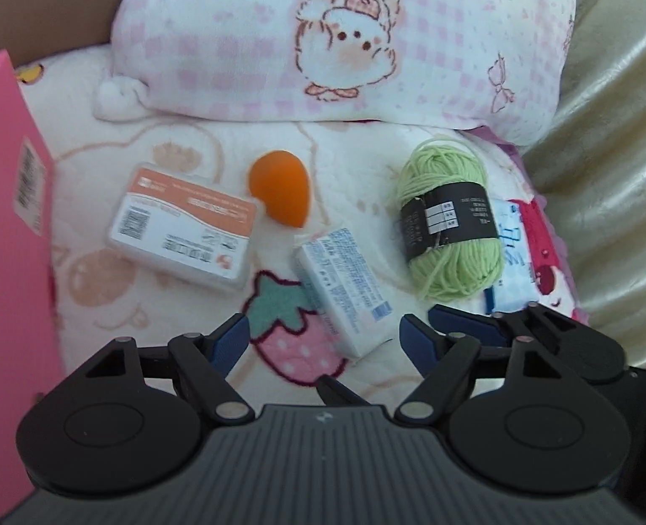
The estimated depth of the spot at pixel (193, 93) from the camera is 19.8 centimeters.
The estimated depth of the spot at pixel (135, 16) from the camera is 14.6 centimeters.
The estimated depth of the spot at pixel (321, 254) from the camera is 20.2 centimeters.
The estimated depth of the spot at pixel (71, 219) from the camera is 16.4 centimeters.
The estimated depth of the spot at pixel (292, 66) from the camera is 21.3 centimeters.
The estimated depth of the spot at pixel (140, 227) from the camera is 15.7 centimeters.
